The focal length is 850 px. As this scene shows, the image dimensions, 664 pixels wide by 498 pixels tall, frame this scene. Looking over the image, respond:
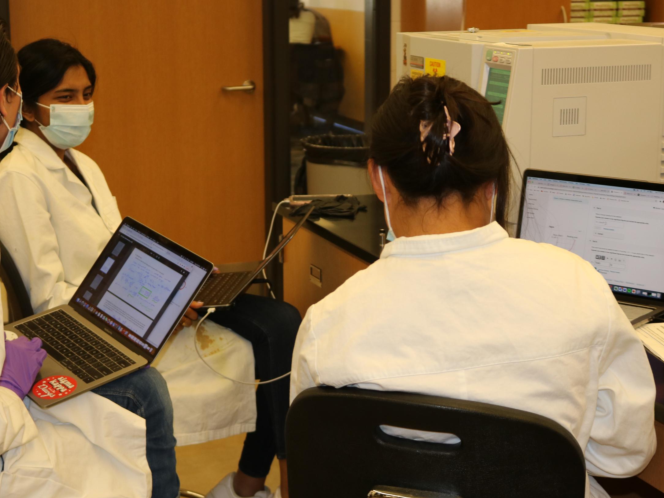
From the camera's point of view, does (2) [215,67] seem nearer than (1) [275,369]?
No

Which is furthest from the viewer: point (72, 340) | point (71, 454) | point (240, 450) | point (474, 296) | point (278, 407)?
point (240, 450)

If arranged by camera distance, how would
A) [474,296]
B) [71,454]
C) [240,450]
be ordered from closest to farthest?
[474,296], [71,454], [240,450]

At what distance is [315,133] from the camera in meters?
3.62

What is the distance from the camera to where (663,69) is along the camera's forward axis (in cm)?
192

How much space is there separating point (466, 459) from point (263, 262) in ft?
3.12

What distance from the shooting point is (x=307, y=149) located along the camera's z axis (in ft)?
10.6

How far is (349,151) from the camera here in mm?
3093

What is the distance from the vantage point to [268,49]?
3.43m

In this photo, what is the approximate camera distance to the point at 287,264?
2.59m

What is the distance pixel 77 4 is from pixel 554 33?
1.86 meters

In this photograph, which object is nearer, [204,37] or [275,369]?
[275,369]

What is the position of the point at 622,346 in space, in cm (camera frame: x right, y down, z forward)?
(37, 12, 110)

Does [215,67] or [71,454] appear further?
[215,67]

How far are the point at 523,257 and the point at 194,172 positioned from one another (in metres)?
2.55

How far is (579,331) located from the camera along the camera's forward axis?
104 cm

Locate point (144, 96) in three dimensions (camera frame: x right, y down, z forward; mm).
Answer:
(-741, -603, 3309)

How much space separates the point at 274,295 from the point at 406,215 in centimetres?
256

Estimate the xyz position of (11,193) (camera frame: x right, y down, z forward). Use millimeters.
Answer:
(-695, -120, 1802)

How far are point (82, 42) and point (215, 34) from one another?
0.53 m

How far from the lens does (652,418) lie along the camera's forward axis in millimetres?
1165

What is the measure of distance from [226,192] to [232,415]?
181 cm

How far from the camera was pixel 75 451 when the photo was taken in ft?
4.57
